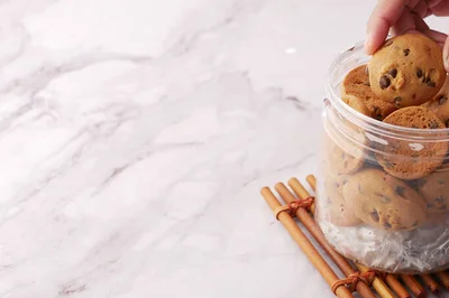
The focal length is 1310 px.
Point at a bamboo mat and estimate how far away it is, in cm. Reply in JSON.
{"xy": [386, 285], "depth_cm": 78.4}
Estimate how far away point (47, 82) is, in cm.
94.7
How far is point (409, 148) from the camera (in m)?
0.749
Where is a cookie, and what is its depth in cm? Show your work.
Pixel: (384, 201)
Edges: (345, 183), (423, 219)
Apparent span = sqrt((423 - 345)**2 + (219 - 183)**2) = 86 px
Real span ~ 4.9 cm
Distance = focal length * real span / apparent span = 1310 * 4.9 / 86 = 74.6 cm
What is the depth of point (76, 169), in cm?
86.3
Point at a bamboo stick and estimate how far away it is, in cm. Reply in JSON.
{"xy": [313, 255], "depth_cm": 79.6}
